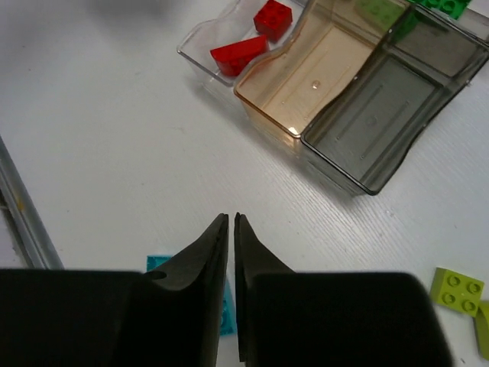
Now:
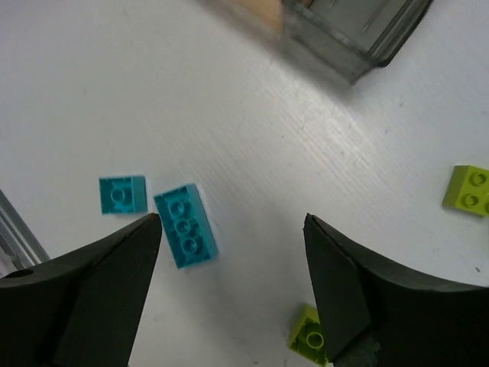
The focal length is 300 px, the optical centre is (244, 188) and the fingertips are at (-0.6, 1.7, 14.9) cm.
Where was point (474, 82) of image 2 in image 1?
[447, 203]
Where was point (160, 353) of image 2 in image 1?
out of view
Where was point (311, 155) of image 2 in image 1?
[320, 250]
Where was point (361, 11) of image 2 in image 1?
[359, 144]
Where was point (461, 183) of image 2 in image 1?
[441, 282]
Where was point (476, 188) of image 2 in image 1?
[452, 288]
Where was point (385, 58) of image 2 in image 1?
[375, 189]
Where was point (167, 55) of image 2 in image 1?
[211, 162]
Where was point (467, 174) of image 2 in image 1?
[445, 276]
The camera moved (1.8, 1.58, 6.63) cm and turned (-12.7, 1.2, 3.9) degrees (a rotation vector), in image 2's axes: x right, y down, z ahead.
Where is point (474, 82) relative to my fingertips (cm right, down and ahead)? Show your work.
In image 1: (447, 203)
Lens distortion: small
Corrected for the turn = (447, 203) rotated by (12.7, -1.2, -3.9) degrees = (440, 122)
Disparity in y = 122 - 82 = 40 px
Pixels from centre = 122 - 188 = -66 px
Depth = (focal length * move down - pixels from centre * move ahead) / disparity = (300 * 1.58 - (-66) * 6.63) / 40 = (474 - (-437.58)) / 40 = 911.58 / 40 = 22.8 cm
Right of the camera: about 17.7 cm
Down from the camera: about -8.2 cm
Offset = (right, down, depth) - fingertips = (17.7, -8.2, 22.8) - (-0.6, 1.7, 14.9) = (18.3, -9.9, 7.9) cm
Is that point where the fingertips would close? no
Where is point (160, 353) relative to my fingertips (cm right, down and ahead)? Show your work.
In image 1: out of view, so can't triangulate
Estimated depth: about 27.6 cm
Right of the camera: about -7.8 cm
Down from the camera: about 15.4 cm
Offset = (right, down, depth) - fingertips = (-7.8, 15.4, 27.6) - (-0.6, 1.7, 14.9) = (-7.2, 13.7, 12.7) cm
Is that point where the fingertips would close? no
